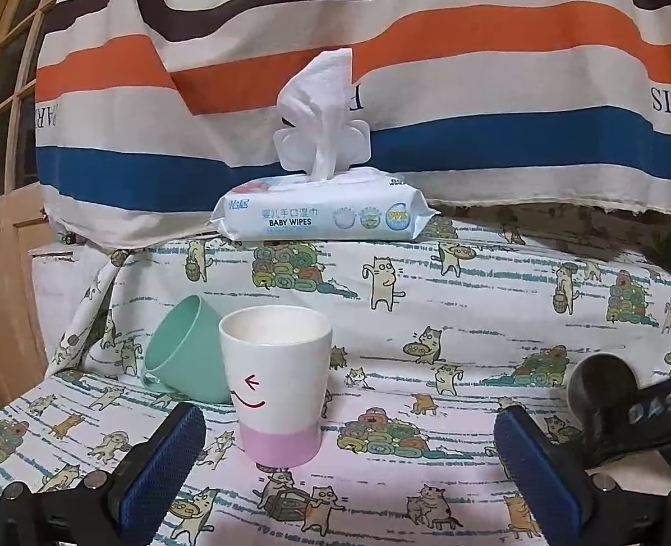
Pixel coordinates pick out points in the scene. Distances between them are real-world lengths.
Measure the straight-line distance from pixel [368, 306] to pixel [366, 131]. 18.6 cm
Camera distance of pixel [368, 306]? 33.0 cm
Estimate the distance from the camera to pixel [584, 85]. 25.6 cm
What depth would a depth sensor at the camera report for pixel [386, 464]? 22.8 cm
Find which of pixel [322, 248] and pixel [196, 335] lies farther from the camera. pixel [322, 248]
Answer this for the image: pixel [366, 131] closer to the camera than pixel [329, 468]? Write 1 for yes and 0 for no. 0
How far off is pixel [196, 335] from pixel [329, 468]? 15.5 cm
